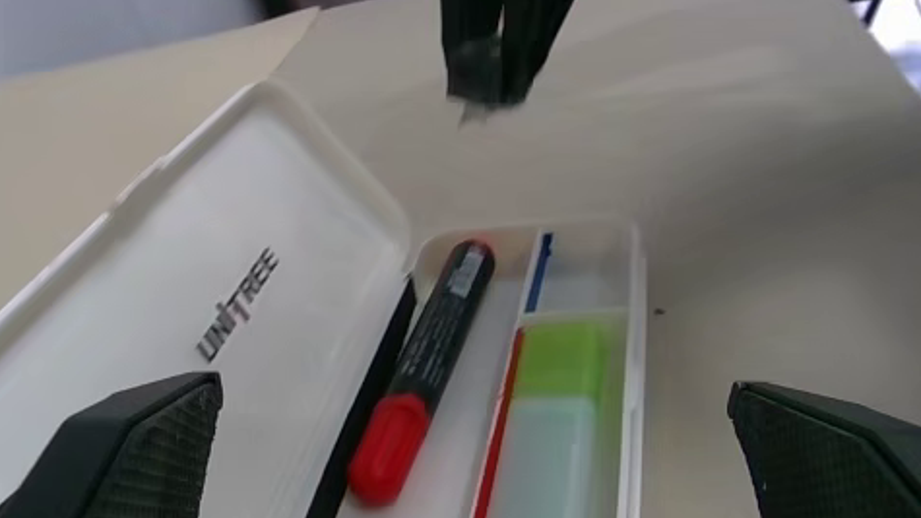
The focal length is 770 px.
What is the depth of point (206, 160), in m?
0.25
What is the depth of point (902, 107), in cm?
34.5
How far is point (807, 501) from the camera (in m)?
0.08
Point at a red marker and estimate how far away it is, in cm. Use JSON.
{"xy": [379, 468], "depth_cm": 22.6}
